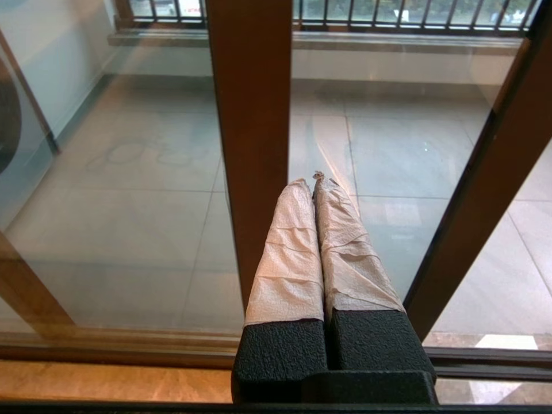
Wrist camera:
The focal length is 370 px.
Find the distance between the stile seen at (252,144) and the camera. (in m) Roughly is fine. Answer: ~0.32 m
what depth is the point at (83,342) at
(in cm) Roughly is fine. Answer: ~88 cm
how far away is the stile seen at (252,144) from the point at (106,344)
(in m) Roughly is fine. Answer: ~0.78 m
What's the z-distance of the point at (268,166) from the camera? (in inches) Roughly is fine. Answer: ~13 in
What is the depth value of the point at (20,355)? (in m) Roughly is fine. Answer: ~0.86 m
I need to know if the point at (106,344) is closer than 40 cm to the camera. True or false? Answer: false
